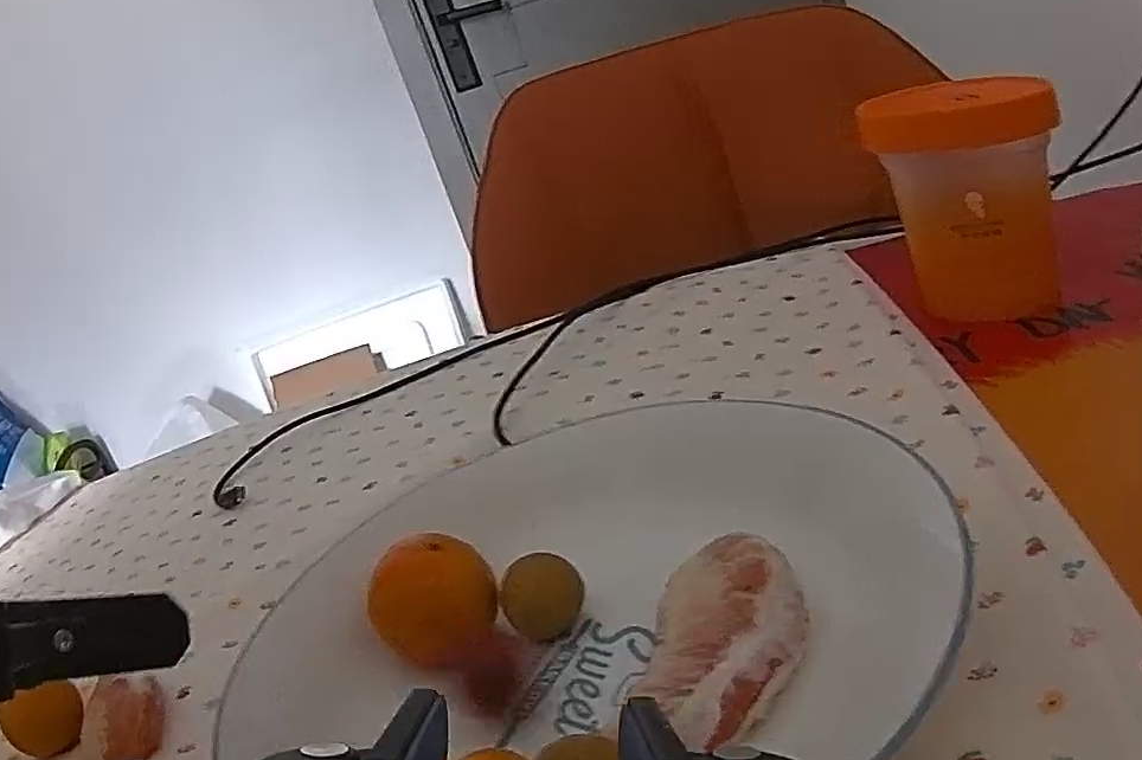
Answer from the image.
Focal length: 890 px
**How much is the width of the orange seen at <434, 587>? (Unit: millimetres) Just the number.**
40

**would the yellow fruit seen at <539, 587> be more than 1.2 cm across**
Yep.

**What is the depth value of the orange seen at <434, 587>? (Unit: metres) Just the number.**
0.262

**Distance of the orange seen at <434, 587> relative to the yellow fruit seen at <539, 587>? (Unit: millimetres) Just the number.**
31

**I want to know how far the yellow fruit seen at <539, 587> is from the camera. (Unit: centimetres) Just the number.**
26.2

